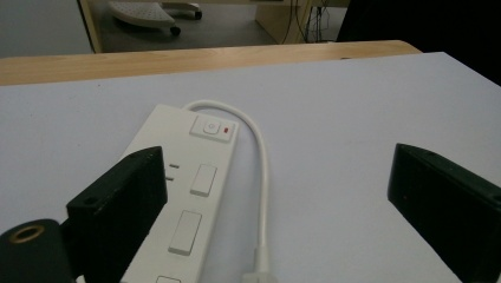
Image-space vertical direction of the power strip near x=195, y=136 relative to the switch near x=183, y=238: up or down?
Answer: up
Does the switch near x=183, y=238 measure more than 3 cm in width? (yes/no)
Answer: No
